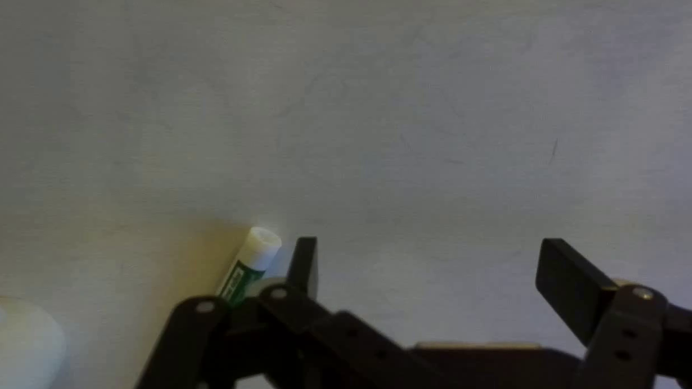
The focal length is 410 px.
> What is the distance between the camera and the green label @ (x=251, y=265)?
Somewhere near 9 inches.
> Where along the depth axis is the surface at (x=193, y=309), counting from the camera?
Roughly 4 inches.
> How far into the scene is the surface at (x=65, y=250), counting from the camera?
About 9 inches from the camera.
